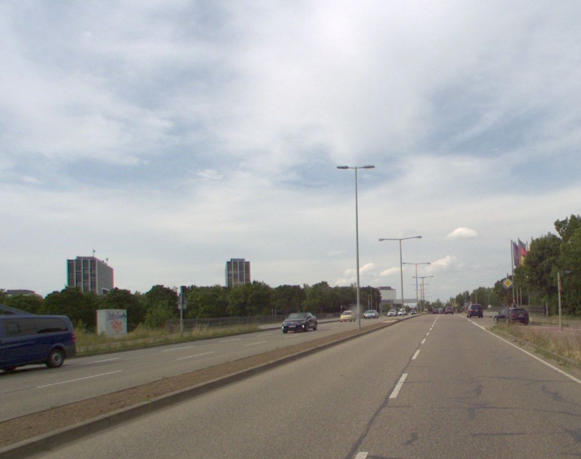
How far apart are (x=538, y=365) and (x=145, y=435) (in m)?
8.85

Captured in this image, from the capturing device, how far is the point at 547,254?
142 ft

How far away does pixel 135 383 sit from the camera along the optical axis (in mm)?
12275

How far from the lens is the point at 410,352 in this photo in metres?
15.5

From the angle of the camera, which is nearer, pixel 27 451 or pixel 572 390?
pixel 27 451

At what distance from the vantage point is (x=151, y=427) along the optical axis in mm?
7093

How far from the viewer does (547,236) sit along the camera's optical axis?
1851 inches

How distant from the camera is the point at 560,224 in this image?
43070mm

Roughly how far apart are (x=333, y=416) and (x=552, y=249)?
44.4 meters

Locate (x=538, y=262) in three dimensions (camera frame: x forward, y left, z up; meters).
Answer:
(43.54, -23.87, -2.74)

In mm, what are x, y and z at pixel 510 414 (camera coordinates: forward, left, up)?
(5984, -2966, -2484)

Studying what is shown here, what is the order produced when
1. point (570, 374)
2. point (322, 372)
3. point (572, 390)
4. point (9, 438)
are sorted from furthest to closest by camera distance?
point (322, 372), point (570, 374), point (572, 390), point (9, 438)

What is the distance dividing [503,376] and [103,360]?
669 inches

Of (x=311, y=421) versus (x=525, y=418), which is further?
(x=311, y=421)

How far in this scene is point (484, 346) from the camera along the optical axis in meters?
16.4

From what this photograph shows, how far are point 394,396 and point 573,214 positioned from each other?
44.0m

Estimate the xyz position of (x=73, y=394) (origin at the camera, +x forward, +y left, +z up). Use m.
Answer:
(11.30, 4.19, -3.38)

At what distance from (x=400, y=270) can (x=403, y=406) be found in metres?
56.6

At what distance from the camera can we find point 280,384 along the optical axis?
405 inches

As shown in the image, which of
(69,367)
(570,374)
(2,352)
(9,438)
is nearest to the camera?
(9,438)

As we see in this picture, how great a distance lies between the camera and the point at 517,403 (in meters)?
6.70

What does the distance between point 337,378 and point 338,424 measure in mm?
4142

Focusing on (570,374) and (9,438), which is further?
(570,374)
